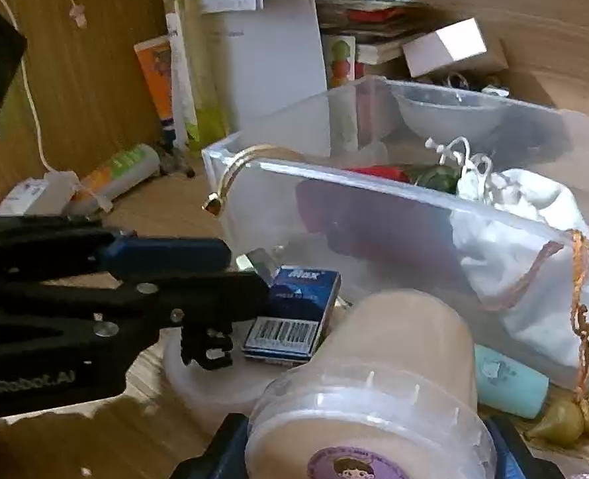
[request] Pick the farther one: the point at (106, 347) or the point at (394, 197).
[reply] Between the point at (106, 347) and the point at (394, 197), the object deeper in the scene is the point at (394, 197).
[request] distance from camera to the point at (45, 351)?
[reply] In camera coordinates, the point at (45, 351) has a depth of 82mm.
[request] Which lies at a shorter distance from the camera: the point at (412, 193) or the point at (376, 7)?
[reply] In the comparison between the point at (412, 193) and the point at (376, 7), the closer to the camera is the point at (412, 193).
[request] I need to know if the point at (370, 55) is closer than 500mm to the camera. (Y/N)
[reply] Y
